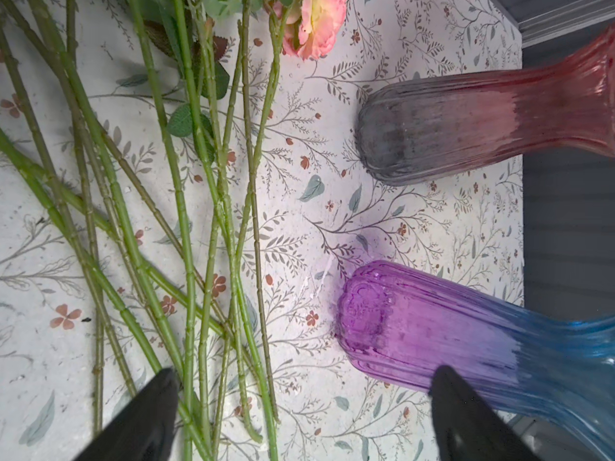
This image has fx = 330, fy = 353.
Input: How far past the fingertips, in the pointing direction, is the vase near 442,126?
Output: 21.7 cm
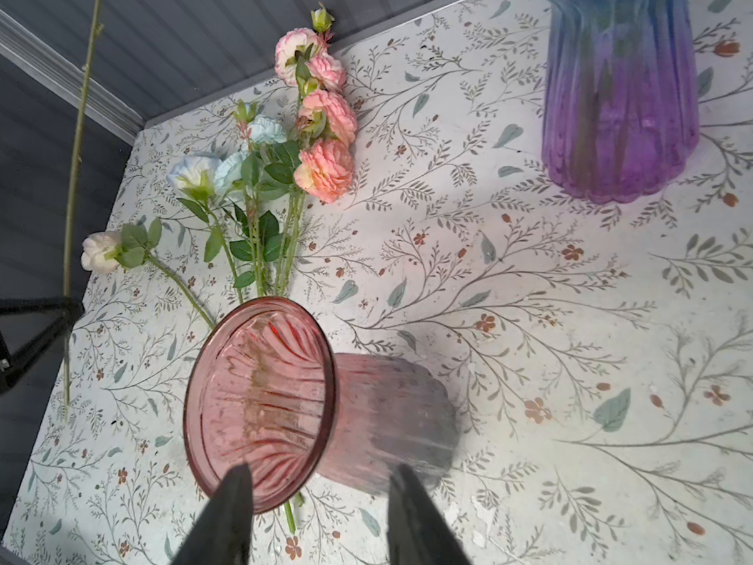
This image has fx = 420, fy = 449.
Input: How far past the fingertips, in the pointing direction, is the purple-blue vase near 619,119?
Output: 22.3 cm
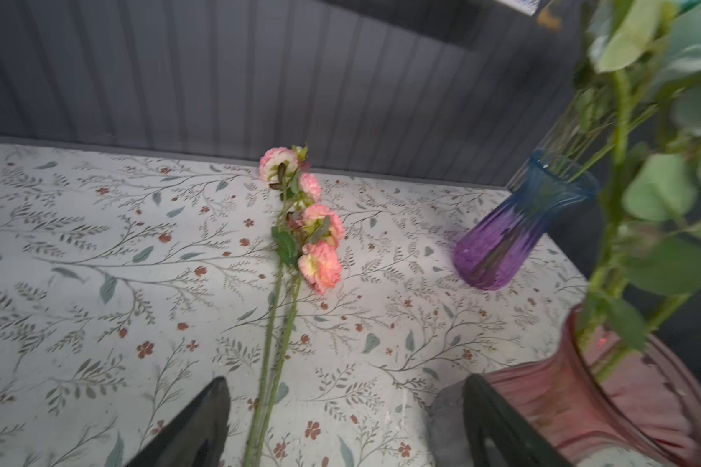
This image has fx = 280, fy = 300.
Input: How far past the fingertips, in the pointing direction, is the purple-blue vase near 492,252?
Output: 33.9 cm
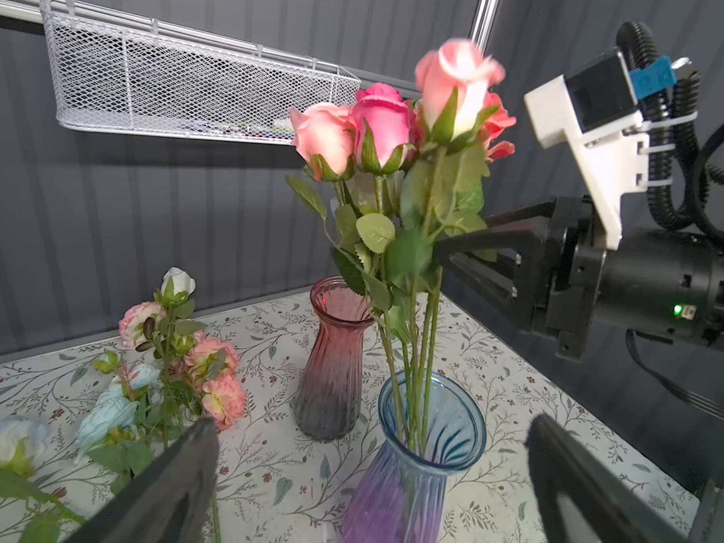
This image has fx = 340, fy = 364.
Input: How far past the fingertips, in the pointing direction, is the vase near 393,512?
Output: 11.6 cm
